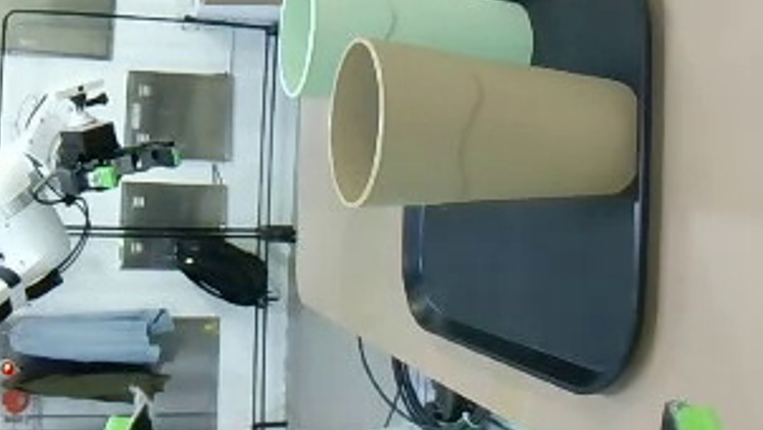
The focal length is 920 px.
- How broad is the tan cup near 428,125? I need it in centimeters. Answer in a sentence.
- To fit around the tan cup near 428,125, the fingers should spread 6.9 cm.
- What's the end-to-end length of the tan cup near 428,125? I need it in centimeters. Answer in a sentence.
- A ruler laid along the tan cup near 428,125 would read about 16.6 cm.
